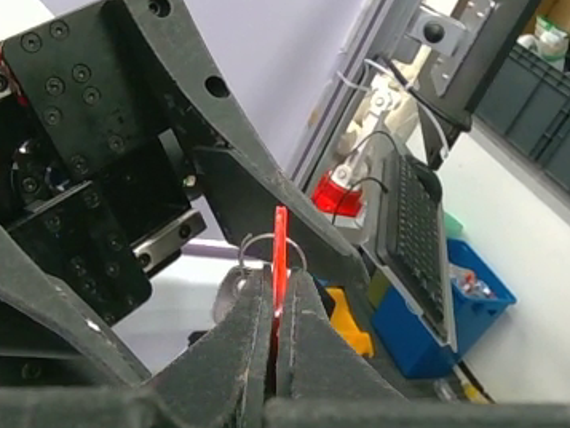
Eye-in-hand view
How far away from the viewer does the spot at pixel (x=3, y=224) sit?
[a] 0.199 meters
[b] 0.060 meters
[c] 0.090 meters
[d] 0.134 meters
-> a
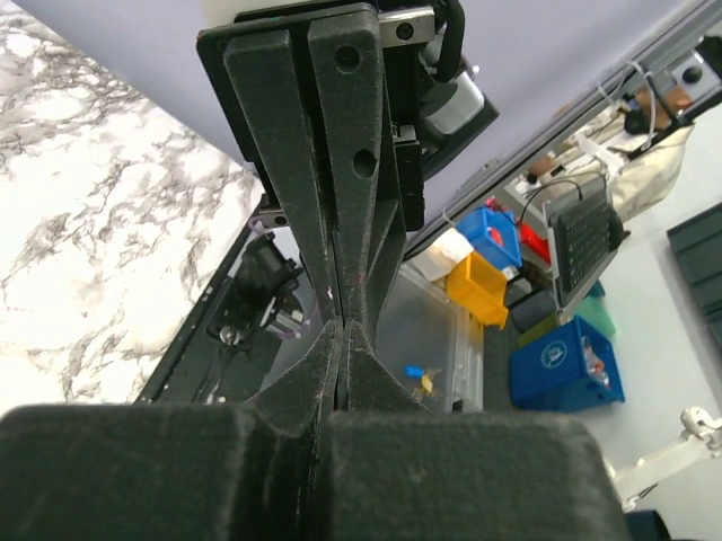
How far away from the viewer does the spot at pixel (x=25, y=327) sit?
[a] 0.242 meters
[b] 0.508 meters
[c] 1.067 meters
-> b
